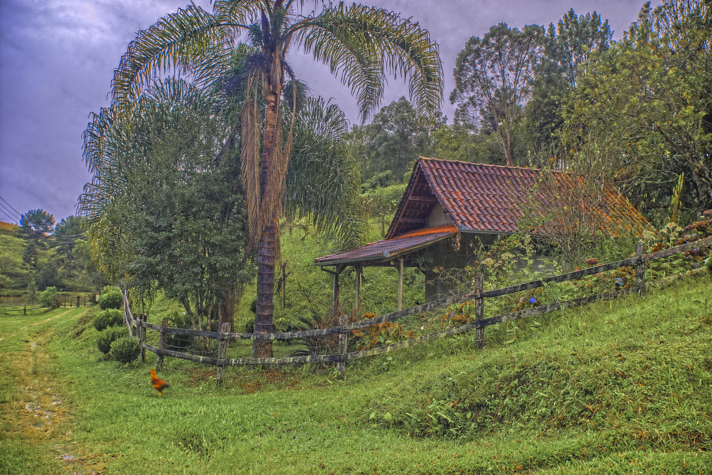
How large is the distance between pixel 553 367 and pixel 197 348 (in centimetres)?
952

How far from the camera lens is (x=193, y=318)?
11469 millimetres

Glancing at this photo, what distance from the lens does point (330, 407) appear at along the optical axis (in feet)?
20.3

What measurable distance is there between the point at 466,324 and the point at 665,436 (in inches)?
138

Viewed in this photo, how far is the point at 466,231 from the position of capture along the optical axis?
948 centimetres

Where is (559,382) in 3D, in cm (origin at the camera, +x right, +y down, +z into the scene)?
(232, 165, 475)

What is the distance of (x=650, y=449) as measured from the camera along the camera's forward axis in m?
3.43

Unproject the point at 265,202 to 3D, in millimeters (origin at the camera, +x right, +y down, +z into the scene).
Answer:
(-2035, -793, 9336)

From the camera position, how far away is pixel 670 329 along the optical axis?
514 cm

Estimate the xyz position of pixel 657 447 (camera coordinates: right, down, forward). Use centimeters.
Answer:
(252, 175, 348)

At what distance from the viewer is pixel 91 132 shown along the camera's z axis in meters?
10.6

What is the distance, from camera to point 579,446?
373 centimetres

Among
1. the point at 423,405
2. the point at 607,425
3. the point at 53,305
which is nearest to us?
the point at 607,425

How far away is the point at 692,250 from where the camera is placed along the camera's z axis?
6941 millimetres

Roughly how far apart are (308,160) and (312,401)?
24.0 feet

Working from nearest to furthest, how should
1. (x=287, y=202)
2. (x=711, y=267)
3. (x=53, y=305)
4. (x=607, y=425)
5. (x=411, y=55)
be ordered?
(x=607, y=425), (x=711, y=267), (x=411, y=55), (x=287, y=202), (x=53, y=305)

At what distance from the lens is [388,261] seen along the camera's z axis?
11547 millimetres

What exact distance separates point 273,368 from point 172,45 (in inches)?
307

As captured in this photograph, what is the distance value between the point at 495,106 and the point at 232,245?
26910mm

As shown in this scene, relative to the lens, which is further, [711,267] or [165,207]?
[165,207]

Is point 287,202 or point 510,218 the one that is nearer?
point 510,218

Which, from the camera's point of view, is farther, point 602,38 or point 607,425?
point 602,38

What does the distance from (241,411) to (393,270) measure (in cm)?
1400
